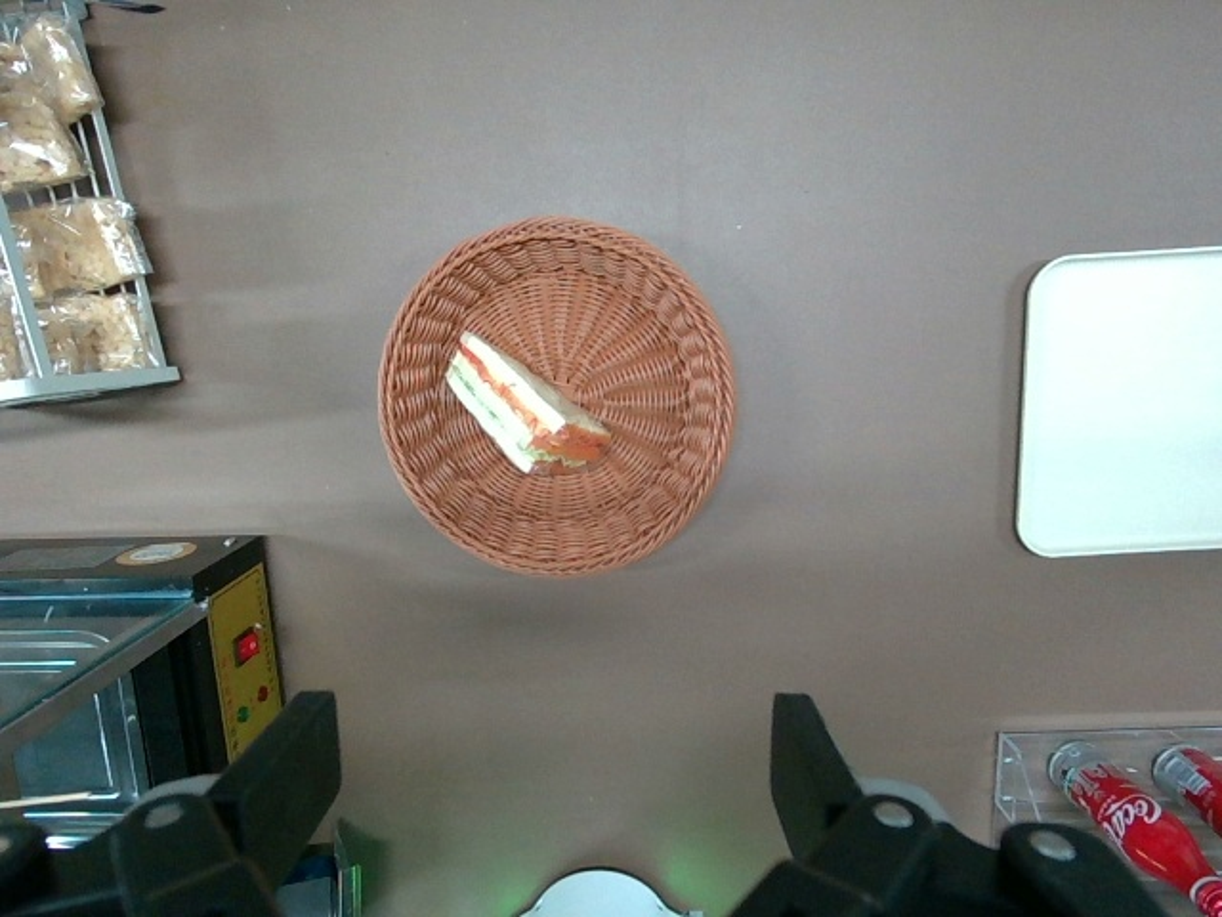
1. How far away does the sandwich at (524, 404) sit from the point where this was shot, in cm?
55.5 cm
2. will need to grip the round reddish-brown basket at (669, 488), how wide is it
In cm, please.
29.2 cm
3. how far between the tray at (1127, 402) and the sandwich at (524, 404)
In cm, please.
52.6 cm
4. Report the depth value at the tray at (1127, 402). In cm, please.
64.7 cm
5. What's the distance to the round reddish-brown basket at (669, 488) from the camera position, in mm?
644 mm
